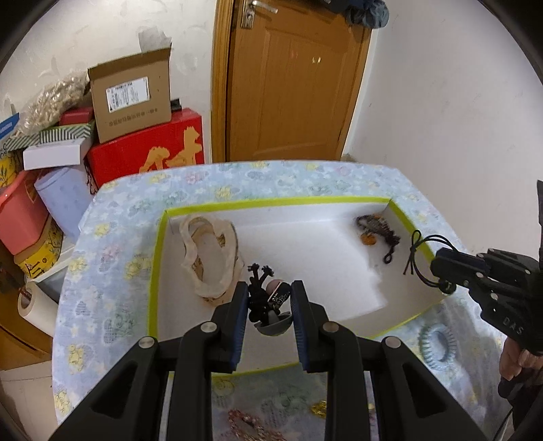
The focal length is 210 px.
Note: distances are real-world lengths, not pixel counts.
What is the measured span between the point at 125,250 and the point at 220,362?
0.604 ft

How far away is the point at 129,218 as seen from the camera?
0.217 m

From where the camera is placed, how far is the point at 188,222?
6.98 inches

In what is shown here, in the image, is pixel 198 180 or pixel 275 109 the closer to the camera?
pixel 198 180

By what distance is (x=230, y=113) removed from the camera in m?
0.745

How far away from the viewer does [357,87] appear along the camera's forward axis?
0.966 metres

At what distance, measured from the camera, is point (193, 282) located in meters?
0.138

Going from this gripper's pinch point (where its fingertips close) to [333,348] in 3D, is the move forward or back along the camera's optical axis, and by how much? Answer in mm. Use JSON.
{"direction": "back", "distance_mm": 62}

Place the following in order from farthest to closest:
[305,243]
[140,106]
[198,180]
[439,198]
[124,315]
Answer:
1. [439,198]
2. [140,106]
3. [198,180]
4. [305,243]
5. [124,315]

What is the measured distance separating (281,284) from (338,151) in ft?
4.612

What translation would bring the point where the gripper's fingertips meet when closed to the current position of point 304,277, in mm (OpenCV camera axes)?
(33, 7, 58)

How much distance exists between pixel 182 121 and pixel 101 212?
0.464m

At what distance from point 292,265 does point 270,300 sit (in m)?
0.081

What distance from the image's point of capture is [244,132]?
2.775 ft

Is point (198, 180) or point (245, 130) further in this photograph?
point (245, 130)

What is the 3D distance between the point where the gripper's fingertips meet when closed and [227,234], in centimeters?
5.7

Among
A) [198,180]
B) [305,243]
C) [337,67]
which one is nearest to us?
[305,243]

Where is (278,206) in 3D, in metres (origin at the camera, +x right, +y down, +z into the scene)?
(0.011, -0.029, 0.220)

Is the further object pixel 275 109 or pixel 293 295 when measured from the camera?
pixel 275 109

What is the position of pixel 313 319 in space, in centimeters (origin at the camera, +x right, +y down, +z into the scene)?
(2.0, 3.8, 8.5)

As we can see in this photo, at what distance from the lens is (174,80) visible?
549mm

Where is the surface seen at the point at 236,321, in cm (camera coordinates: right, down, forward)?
(-1.4, 3.9, 8.5)

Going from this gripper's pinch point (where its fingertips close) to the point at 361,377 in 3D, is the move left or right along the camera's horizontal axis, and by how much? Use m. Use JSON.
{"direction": "right", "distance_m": 0.030}

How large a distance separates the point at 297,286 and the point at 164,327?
0.352ft

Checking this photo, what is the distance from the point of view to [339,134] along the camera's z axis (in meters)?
1.193

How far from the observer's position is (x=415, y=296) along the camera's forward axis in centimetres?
17.8

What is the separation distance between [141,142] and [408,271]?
0.705 metres
